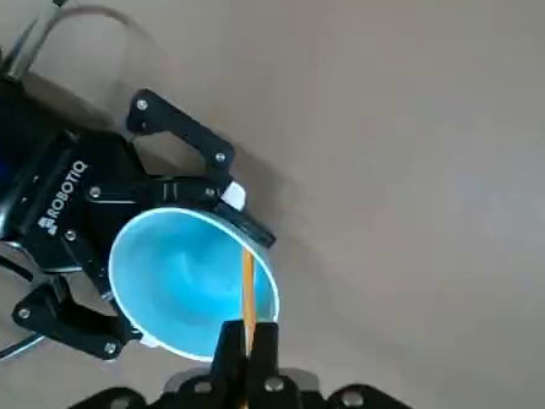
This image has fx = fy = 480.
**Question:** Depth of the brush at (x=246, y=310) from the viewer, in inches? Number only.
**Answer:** 7.7

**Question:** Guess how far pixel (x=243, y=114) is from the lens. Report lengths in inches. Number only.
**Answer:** 11.7

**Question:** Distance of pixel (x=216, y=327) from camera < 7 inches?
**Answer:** No.

